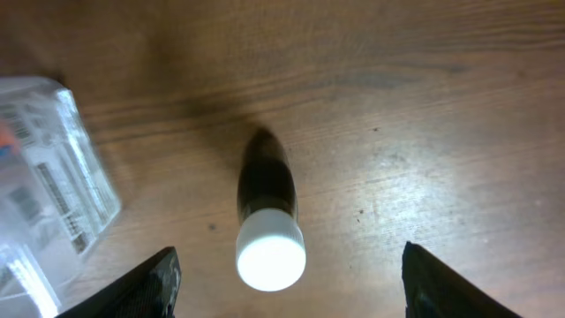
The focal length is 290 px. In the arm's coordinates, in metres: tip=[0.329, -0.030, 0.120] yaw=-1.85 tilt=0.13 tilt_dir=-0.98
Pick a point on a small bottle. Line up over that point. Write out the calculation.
Small bottle: at (269, 246)
Going straight down, the gripper lands at: (274, 220)
Offset right in the picture ≈ -0.002 m
Offset up in the picture ≈ -0.007 m
Picture right, in the arm's axes = (cos(yaw), sin(yaw)) = (cos(-1.85), sin(-1.85)) = (-0.276, -0.961)
Picture up, in the arm's axes = (-sin(yaw), cos(yaw)) = (0.961, -0.276)
Move = offset right * picture right + offset up * picture up = -0.002 * (-0.276, -0.961) + (-0.007) * (0.961, -0.276) = (-0.006, 0.004) m
Target = tip + move = (0.329, -0.030) + (-0.006, 0.004) = (0.323, -0.026) m
Distance to move = sqrt((-0.006)^2 + 0.004^2) = 0.007 m
Lined up already (within 0.02 m)? 0.007 < 0.02, so yes
